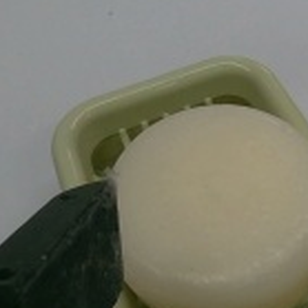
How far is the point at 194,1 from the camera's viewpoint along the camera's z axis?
256 millimetres

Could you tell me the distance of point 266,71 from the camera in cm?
17.8

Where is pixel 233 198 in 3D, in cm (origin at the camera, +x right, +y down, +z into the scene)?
(2.3, 1.3, 13.5)

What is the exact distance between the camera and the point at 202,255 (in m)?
0.128

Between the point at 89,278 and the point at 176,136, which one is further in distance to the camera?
the point at 176,136

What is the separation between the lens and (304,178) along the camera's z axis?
13.5 centimetres

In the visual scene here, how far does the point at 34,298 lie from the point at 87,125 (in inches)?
4.54

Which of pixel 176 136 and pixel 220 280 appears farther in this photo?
pixel 176 136

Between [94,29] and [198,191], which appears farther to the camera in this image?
[94,29]

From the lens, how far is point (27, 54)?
251 millimetres

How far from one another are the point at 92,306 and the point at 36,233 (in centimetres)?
1.7

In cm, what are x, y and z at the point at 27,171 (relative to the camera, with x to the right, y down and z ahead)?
(-5.0, 0.8, 21.1)

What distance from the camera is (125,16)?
0.257 metres

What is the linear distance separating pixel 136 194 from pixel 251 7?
0.480 ft

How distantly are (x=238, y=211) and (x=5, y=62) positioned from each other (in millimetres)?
160

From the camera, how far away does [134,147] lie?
0.513 feet

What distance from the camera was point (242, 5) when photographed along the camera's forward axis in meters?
0.249
